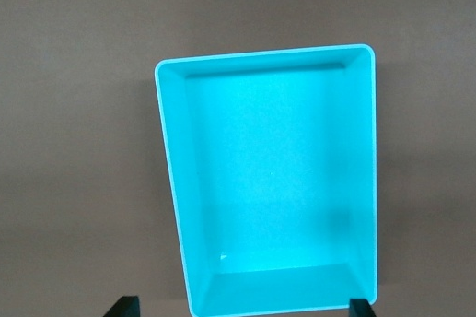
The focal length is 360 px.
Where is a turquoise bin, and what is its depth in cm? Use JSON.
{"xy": [270, 129], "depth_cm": 44.1}
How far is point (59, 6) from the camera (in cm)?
40.4
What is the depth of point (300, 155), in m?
0.449
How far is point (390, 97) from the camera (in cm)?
43.4
